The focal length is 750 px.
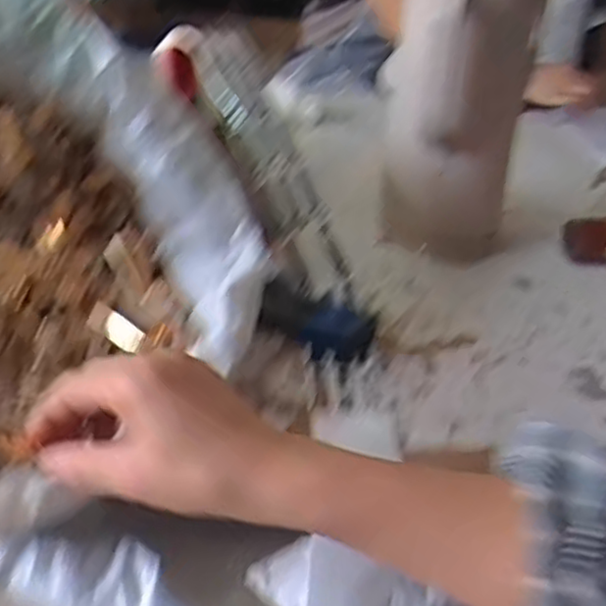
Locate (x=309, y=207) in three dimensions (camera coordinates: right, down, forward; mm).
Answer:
(6, -91, 708)

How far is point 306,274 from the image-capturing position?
69.2 centimetres

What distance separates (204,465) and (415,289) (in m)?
0.464

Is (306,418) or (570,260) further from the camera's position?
(570,260)

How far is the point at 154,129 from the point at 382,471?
0.293 metres

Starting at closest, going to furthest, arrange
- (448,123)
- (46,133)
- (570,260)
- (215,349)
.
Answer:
1. (215,349)
2. (46,133)
3. (448,123)
4. (570,260)

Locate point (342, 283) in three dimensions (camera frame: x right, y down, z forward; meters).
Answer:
(0.036, -0.017, 0.673)

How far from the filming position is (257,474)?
12.26 inches

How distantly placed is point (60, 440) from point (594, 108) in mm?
1248

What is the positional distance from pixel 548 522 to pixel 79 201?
0.438 m

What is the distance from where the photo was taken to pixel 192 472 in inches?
12.27

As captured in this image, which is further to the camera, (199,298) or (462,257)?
(462,257)

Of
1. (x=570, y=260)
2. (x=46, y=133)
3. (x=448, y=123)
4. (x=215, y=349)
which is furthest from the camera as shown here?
(x=570, y=260)

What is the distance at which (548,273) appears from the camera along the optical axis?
0.759 metres

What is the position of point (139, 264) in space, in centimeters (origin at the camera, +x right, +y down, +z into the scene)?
(-12.0, -2.9, 55.4)

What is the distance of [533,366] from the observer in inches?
24.23

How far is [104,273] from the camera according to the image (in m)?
0.550

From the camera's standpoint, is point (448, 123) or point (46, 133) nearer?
point (46, 133)

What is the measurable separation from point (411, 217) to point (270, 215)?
0.186m

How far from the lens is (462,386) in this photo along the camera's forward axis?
578 millimetres

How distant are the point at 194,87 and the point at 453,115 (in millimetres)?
259

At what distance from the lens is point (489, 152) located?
2.640 feet

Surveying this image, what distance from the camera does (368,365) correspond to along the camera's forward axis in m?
0.589
